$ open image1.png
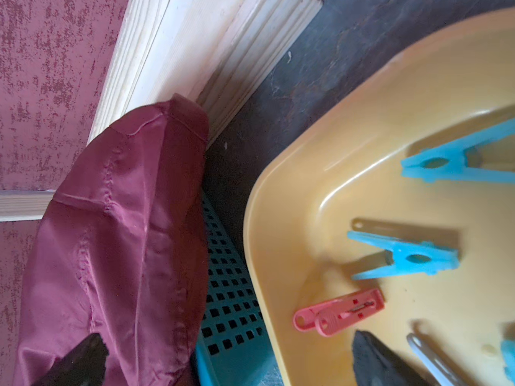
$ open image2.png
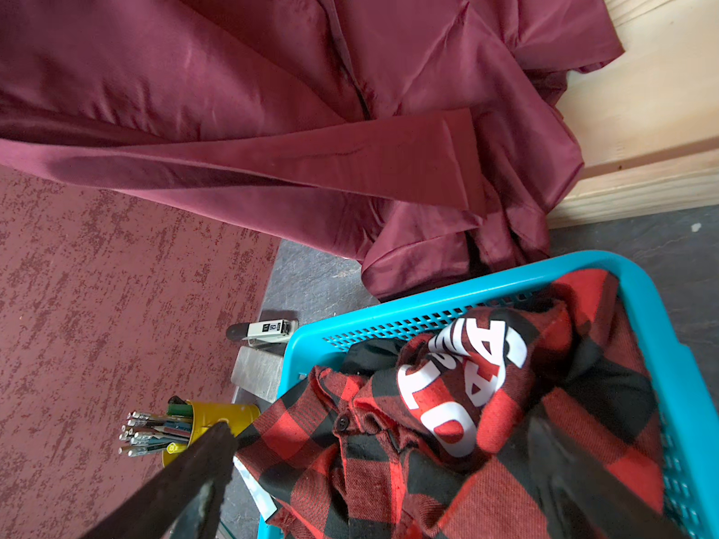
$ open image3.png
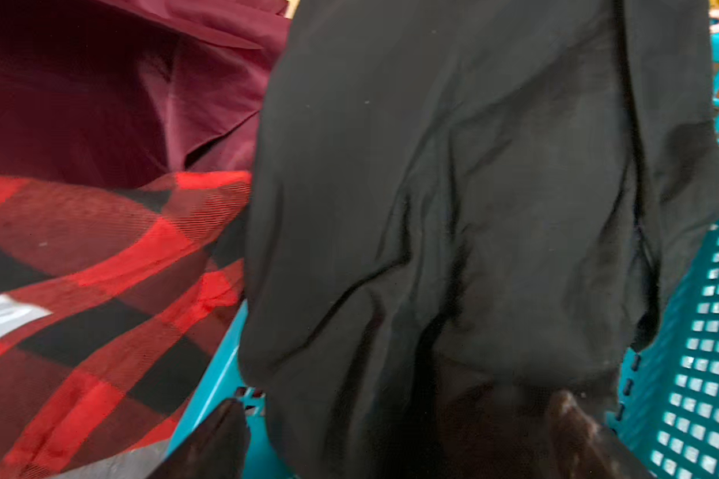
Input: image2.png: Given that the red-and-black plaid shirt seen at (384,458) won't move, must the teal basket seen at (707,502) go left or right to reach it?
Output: left
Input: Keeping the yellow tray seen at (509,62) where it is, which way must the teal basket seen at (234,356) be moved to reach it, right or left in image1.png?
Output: right
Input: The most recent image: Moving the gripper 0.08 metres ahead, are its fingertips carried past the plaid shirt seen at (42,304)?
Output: yes
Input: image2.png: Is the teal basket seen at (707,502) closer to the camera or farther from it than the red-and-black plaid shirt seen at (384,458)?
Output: closer
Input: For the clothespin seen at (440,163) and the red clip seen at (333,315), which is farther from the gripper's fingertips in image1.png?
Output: clothespin
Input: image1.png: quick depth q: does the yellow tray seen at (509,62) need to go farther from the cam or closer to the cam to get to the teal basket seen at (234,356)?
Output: farther
